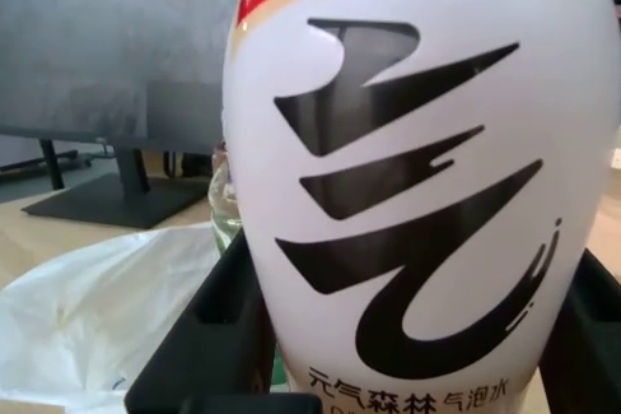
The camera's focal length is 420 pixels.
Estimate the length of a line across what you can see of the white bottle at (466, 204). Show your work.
True span ≈ 5.8 cm
Edges: (238, 204), (596, 204)
Apparent span = 596 - 238 = 358 px
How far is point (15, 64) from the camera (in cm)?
63.0
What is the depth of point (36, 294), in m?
0.32
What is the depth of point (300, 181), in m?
0.06
